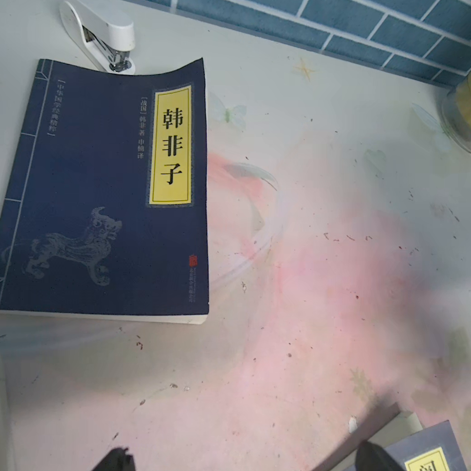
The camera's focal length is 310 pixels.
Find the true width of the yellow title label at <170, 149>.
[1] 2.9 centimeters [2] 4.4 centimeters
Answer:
1
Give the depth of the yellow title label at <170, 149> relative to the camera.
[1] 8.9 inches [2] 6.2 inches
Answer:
1
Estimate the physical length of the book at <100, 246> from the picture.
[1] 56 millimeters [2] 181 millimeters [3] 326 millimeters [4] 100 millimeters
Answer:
2
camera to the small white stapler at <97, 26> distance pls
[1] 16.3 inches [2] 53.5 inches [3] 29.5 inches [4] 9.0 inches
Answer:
4
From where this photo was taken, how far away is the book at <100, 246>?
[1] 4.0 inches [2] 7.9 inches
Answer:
2
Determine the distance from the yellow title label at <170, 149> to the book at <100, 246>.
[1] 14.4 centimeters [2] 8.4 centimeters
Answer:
2
